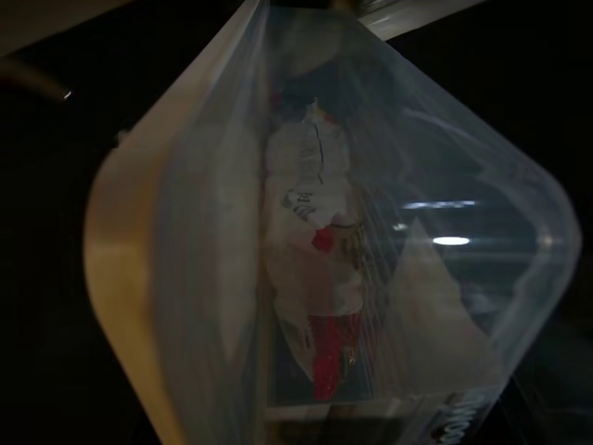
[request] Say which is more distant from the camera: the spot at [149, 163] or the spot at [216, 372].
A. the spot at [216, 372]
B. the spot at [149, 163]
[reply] A
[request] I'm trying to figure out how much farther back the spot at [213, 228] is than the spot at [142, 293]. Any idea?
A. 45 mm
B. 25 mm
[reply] A
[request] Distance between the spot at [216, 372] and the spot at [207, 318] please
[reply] 17 mm
